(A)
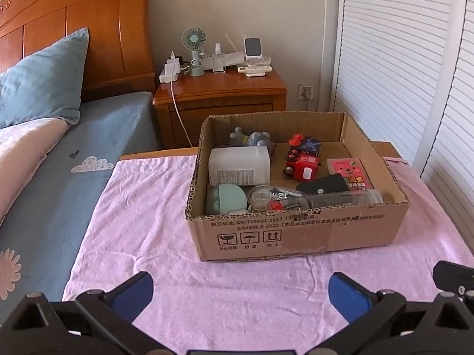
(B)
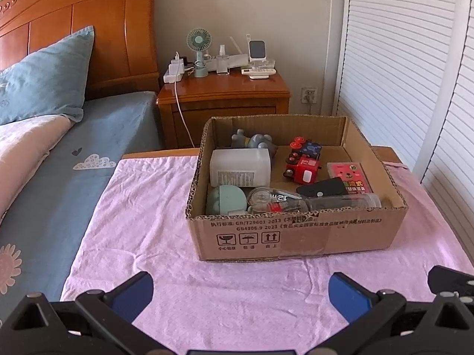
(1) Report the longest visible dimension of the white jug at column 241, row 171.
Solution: Roughly 8.2 cm.
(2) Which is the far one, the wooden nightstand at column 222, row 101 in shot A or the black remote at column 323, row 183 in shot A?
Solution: the wooden nightstand
